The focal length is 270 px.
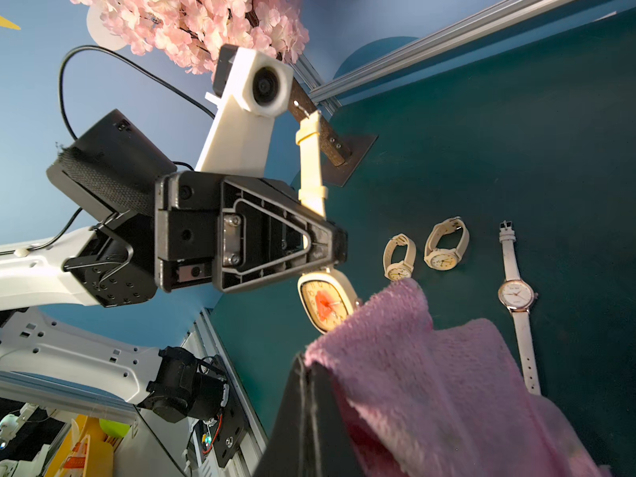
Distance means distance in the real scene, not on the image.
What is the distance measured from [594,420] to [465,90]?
0.501 m

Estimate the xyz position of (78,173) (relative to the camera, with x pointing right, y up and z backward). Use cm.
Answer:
(-18.6, 4.7, -19.4)

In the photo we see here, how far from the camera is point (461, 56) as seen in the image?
0.554m

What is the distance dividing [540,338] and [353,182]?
1.370ft

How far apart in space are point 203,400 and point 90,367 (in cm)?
18.0

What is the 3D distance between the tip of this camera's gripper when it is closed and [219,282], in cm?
8.6

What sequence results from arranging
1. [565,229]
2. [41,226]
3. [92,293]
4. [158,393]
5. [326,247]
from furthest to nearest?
[41,226] → [158,393] → [565,229] → [92,293] → [326,247]

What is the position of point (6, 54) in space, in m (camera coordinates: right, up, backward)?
(-0.604, 0.332, -0.462)

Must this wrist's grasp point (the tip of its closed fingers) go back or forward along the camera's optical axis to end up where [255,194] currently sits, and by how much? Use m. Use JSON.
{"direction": "forward", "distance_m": 0.051}

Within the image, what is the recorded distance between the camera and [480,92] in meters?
0.492

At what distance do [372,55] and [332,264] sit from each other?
2.337ft

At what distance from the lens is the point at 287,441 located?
0.068 m

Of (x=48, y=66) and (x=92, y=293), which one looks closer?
(x=92, y=293)

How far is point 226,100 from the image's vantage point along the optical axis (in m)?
0.155

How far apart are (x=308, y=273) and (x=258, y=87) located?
0.109 meters

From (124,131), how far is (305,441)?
8.89 inches

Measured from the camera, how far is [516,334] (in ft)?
0.920

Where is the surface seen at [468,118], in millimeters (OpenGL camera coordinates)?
(263, 198, -477)

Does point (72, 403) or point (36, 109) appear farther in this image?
point (72, 403)

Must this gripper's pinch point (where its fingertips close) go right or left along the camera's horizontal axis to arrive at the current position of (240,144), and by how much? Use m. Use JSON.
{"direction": "left", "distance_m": 0.044}

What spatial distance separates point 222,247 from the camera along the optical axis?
156 millimetres

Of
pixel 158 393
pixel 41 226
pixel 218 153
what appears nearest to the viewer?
pixel 218 153

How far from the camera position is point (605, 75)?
356 millimetres

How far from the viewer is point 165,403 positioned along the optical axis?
0.414 m

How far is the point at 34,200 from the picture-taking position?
540 mm

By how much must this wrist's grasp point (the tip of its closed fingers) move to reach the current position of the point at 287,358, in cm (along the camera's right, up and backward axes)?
(-4.7, -14.3, -36.6)

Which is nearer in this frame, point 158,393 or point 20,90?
point 158,393
